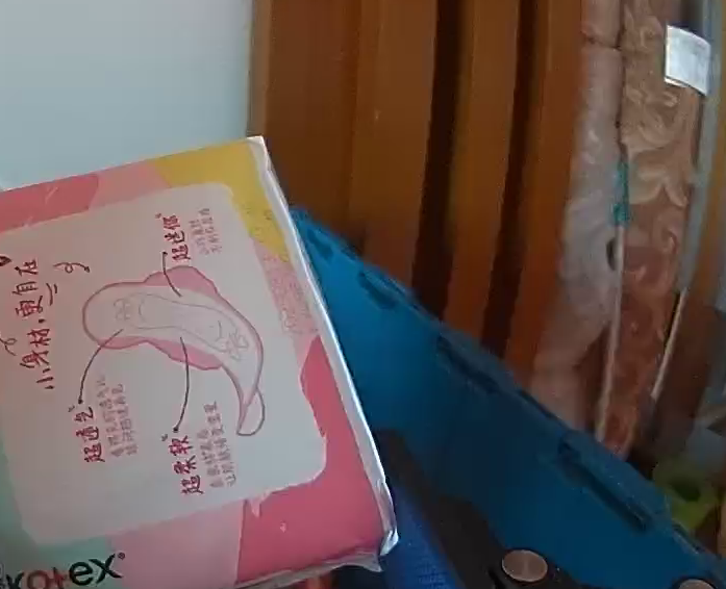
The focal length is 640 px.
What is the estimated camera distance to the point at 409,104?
720 millimetres

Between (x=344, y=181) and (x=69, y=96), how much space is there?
334mm

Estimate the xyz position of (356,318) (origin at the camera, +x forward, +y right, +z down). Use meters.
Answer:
(0.455, -0.004, 0.017)

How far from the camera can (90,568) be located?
3.15 inches

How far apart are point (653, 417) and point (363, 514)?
51.63 inches

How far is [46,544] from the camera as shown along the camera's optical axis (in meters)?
0.079

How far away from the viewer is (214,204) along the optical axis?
11.1cm

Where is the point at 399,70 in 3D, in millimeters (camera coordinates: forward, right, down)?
(699, 50, -249)

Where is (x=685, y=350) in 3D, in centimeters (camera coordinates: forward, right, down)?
(120.9, 67.9, 11.7)

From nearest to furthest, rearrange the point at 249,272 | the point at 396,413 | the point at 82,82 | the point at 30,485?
the point at 30,485, the point at 249,272, the point at 396,413, the point at 82,82

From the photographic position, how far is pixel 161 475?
0.288 feet

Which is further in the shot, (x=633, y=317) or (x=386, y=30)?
(x=633, y=317)

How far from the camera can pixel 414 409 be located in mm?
378

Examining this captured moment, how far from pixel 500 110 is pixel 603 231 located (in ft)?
0.955

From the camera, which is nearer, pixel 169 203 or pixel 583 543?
pixel 169 203

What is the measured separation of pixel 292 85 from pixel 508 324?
479 mm

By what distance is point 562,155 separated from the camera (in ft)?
2.882

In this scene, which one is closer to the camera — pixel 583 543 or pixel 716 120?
pixel 583 543

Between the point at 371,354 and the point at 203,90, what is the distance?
0.455 meters

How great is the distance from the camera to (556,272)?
37.39 inches

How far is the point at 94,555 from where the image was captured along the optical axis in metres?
0.081

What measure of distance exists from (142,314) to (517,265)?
0.853m

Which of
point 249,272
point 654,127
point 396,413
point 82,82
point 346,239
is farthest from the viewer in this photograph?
point 654,127
